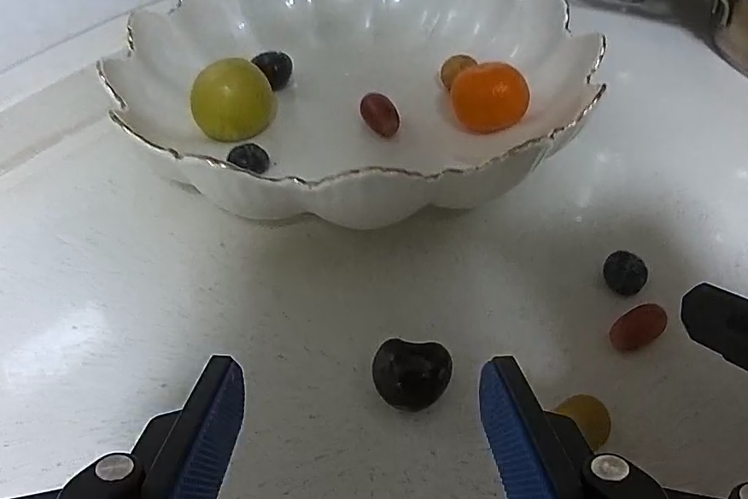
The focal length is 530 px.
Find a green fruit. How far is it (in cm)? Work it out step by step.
Position in the image: (231, 97)
Opposite edges: (191, 114), (269, 87)
Apparent span = √((269 − 191)² + (114 − 87)²) = 83 px
Actual span ≈ 4.7 cm
Distance from the camera = focal length × actual span ÷ apparent span = 530 × 4.7 ÷ 83 = 30.0 cm
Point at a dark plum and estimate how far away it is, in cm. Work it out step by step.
Position in the image: (411, 372)
Opposite edges: (371, 371), (450, 380)
Apparent span = √((450 − 371)² + (380 − 371)²) = 80 px
Actual span ≈ 2.9 cm
Distance from the camera = focal length × actual span ÷ apparent span = 530 × 2.9 ÷ 80 = 19.2 cm
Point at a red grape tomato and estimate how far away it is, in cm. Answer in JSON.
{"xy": [637, 325], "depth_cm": 20.2}
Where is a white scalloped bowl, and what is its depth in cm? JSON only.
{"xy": [368, 191], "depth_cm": 19.2}
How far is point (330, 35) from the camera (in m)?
0.38
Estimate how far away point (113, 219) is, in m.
0.27
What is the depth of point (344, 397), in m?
0.20
